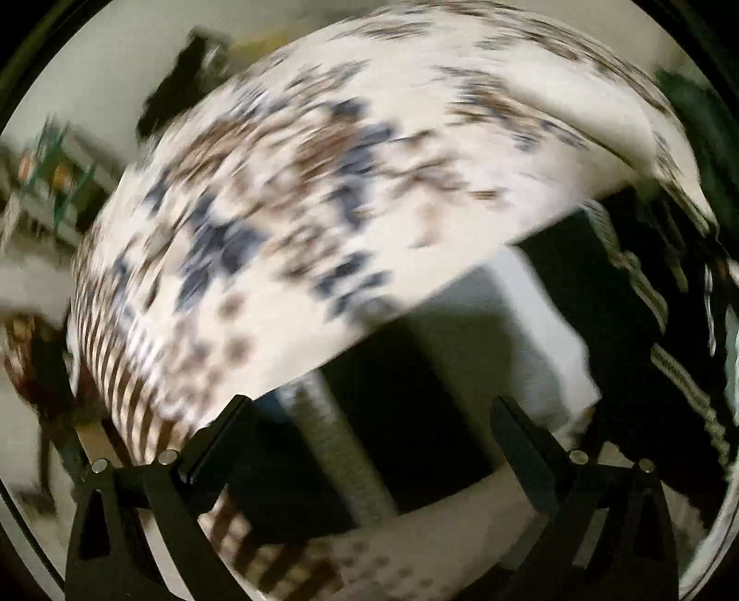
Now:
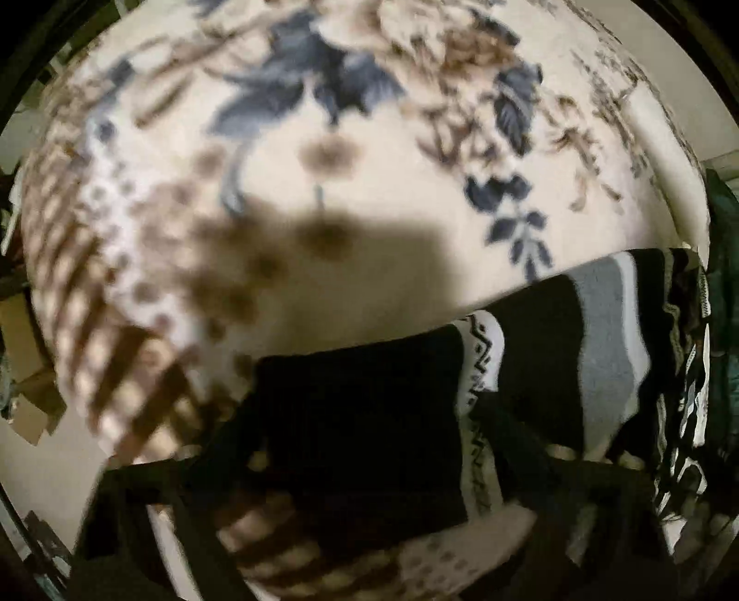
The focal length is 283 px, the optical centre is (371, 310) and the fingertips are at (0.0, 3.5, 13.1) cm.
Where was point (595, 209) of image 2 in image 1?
[451, 228]
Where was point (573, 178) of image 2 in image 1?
[414, 218]
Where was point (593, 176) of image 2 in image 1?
[450, 196]
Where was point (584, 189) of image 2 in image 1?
[432, 219]
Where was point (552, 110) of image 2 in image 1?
[396, 162]
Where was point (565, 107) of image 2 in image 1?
[418, 143]
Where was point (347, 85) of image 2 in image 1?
[230, 253]
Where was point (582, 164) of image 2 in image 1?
[430, 195]
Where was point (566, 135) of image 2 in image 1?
[410, 177]
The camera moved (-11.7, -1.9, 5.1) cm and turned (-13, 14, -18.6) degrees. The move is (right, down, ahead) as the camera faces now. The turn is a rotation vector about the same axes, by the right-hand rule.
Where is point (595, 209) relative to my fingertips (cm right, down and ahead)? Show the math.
Match in image 1: (451, 228)
Lens distortion: too large to triangulate
Estimated depth ≈ 14.0 cm
Right of the camera ≈ 15.5 cm
Down from the camera ≈ -7.0 cm
Offset = (right, down, depth) - fingertips = (15.5, -7.0, 14.0) - (0.0, 3.5, 13.1) = (15.5, -10.5, 0.9) cm
Between the fingers? no
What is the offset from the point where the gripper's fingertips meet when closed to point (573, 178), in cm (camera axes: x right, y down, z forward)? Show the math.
Match in image 1: (414, 218)
Lens distortion: too large to triangulate
Estimated depth ≈ 13.6 cm
Right of the camera ≈ 13.4 cm
Down from the camera ≈ -8.7 cm
Offset = (right, down, depth) - fingertips = (13.4, -8.7, 13.6) - (0.0, 3.5, 13.1) = (13.4, -12.2, 0.5) cm
Between the fingers? no
